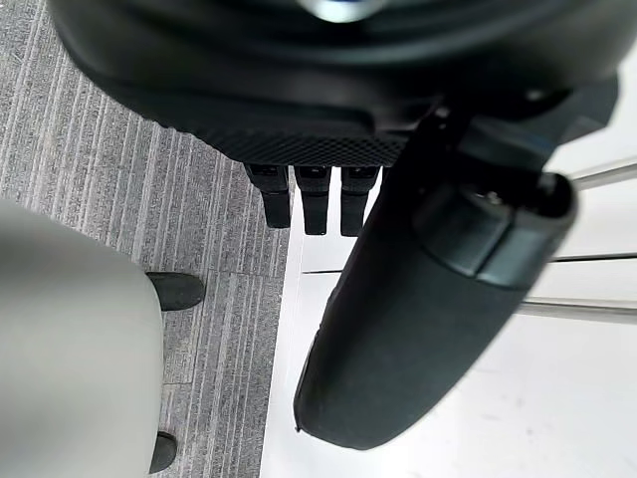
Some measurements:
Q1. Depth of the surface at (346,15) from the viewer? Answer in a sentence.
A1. I'd estimate 0.040 meters.

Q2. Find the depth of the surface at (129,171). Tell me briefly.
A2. Roughly 0.553 meters.

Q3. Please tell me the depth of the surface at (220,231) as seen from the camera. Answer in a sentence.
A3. The camera is 0.615 meters from the surface at (220,231).

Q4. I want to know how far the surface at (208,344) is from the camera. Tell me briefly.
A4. 0.583 meters, roughly.

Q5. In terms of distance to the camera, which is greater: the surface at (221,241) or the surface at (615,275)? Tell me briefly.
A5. Probably the surface at (221,241).

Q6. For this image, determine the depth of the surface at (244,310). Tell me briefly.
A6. Maybe 0.617 meters.

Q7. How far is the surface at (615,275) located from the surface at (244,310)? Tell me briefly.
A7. ~0.582 meters

